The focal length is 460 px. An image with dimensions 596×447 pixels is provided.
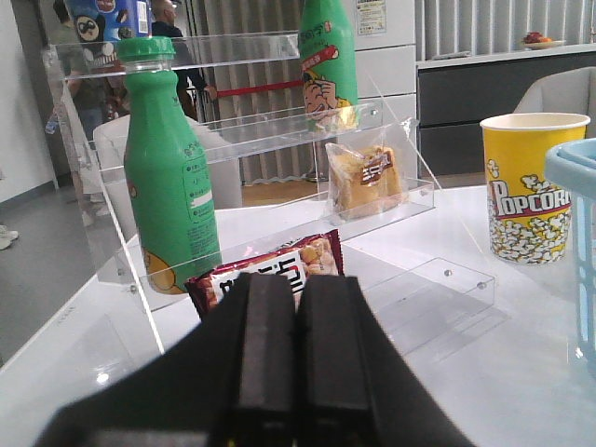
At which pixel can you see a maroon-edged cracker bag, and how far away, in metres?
(280, 264), 0.377 metres

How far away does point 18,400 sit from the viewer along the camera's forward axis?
17.03 inches

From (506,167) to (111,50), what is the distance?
18.08 inches

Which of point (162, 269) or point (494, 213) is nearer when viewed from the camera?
point (162, 269)

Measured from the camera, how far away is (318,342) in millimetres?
85

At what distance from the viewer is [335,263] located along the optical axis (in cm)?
41.0

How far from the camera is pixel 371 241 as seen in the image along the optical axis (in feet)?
2.343

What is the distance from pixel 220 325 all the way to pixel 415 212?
0.457 metres

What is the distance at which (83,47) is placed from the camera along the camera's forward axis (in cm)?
44.1

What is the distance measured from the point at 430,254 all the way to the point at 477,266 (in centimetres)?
7.0

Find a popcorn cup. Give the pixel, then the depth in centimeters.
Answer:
[526, 187], 54.7 centimeters

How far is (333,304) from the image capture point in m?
0.100

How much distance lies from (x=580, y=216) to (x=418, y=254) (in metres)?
0.311

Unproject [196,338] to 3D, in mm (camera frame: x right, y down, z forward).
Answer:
(-18, 25, 83)

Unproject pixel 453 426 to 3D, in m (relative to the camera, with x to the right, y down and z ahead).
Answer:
(0.023, 0.033, 0.068)

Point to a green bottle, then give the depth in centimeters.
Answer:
(168, 168), 35.5 centimeters

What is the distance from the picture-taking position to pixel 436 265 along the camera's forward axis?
0.609 meters

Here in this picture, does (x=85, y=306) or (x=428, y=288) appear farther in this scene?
(x=85, y=306)

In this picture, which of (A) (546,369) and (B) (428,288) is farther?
(B) (428,288)

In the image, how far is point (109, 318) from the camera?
0.564 metres
